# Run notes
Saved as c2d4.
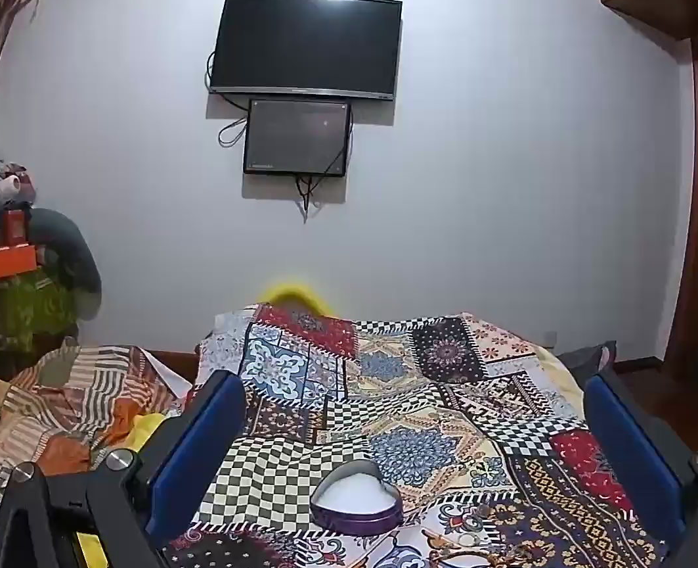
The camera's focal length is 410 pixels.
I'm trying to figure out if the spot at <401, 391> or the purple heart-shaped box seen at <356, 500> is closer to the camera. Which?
purple heart-shaped box seen at <356, 500>

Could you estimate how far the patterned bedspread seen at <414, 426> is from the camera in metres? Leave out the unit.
0.58

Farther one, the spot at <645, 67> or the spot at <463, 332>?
spot at <645, 67>

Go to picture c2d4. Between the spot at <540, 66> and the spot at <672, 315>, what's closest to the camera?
spot at <540, 66>

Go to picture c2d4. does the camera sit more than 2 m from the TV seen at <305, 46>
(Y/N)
N

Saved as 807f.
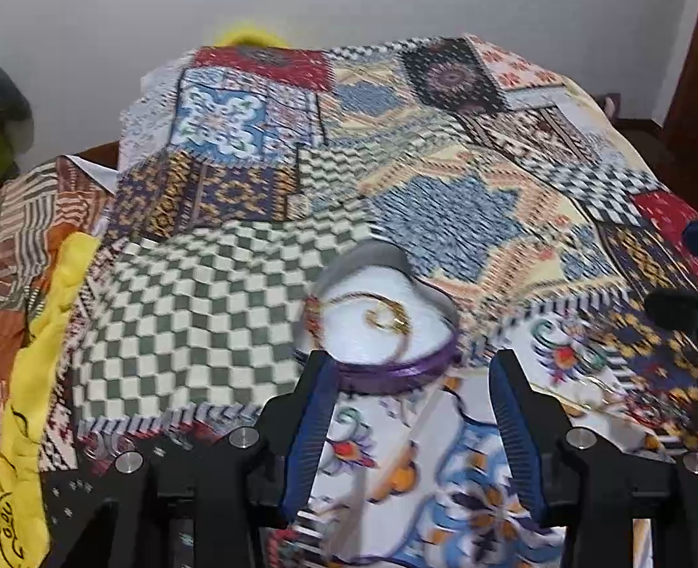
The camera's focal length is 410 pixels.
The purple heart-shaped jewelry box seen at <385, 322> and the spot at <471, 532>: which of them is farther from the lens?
purple heart-shaped jewelry box seen at <385, 322>

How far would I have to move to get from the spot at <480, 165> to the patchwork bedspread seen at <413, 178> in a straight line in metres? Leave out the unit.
0.07

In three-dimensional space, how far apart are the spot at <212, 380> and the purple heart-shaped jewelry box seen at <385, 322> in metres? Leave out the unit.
0.12

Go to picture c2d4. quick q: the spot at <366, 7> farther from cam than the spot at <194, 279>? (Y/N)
N

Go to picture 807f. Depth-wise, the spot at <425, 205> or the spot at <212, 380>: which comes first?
spot at <212, 380>

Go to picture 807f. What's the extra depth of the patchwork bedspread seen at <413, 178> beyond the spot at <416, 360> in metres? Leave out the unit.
0.16

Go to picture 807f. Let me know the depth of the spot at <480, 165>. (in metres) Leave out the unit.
0.36

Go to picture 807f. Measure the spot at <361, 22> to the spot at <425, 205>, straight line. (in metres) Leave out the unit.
1.18

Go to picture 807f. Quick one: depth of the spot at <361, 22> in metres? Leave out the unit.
1.18

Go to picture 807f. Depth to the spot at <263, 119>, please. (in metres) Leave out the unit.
0.50

